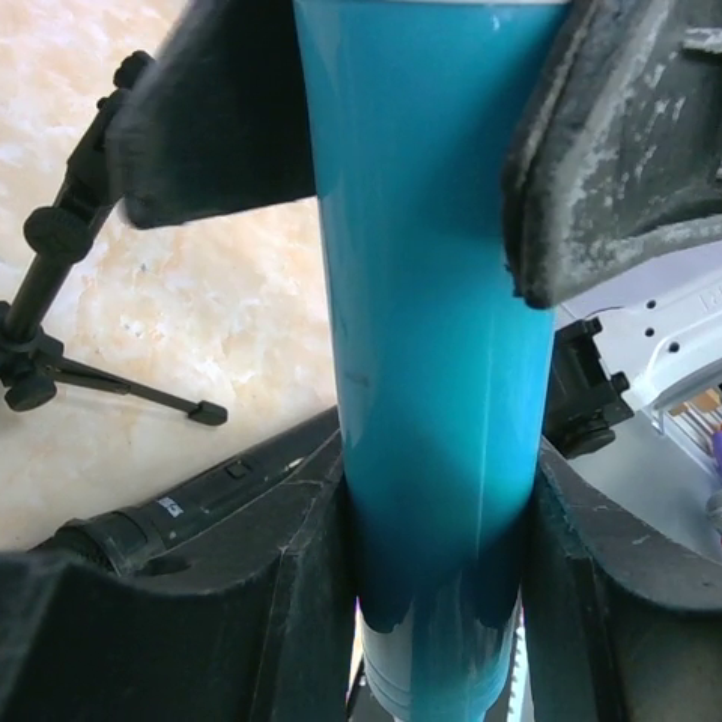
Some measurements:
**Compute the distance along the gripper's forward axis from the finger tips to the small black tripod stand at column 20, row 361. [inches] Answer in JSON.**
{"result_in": 4.6}

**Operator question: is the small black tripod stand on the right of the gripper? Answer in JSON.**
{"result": false}

